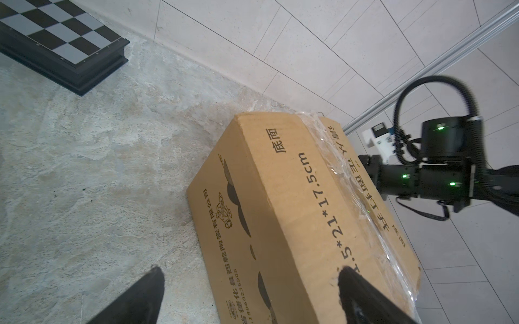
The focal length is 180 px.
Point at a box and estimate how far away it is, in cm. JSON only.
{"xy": [292, 217], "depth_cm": 14.7}
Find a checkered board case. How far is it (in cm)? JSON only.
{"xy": [53, 37], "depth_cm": 25.5}
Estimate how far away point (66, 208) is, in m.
0.213
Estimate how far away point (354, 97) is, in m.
0.700
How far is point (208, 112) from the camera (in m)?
0.414
